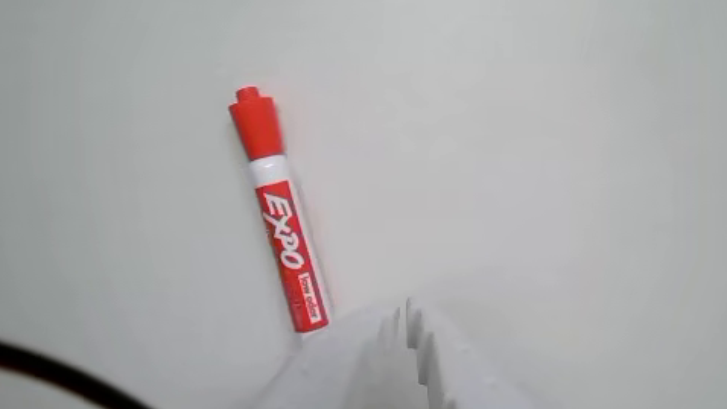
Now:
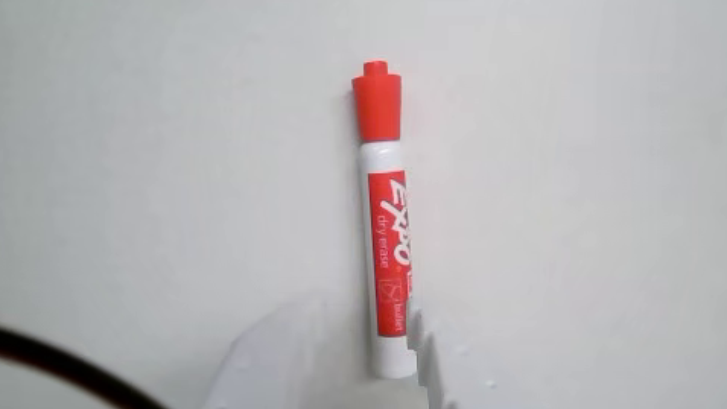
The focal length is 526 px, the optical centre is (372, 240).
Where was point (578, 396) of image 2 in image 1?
[544, 360]
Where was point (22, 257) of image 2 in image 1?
[21, 305]
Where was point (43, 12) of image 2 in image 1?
[7, 86]
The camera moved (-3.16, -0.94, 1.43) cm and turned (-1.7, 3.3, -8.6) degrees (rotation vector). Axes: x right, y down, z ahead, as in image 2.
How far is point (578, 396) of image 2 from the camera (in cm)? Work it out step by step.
In image 1: (544, 360)
Lens distortion: small
Corrected for the turn = (544, 360) rotated by (1.7, -3.3, 8.6) degrees = (492, 363)
Disparity in x = 492 - 578 = -86 px
Pixels from centre = 492 - 372 = 120 px
Depth = (focal length * move right - pixels from centre * move ahead) / disparity = (526 * (-3.16) - 120 * 1.43) / (-86) = (-1662.16 - 171.6) / (-86) = -1833.76 / (-86) = 21.3 cm
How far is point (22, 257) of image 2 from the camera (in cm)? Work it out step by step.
In image 1: (21, 305)
Lens distortion: small
Corrected for the turn = (21, 305) rotated by (1.7, -3.3, 8.6) degrees = (-29, 234)
Disparity in x = -29 - 22 = -51 px
Pixels from centre = -29 - 372 = -401 px
Depth = (focal length * move right - pixels from centre * move ahead) / disparity = (526 * (-3.16) - (-401) * 1.43) / (-51) = (-1662.16 - (-573.43)) / (-51) = -1088.73 / (-51) = 21.3 cm
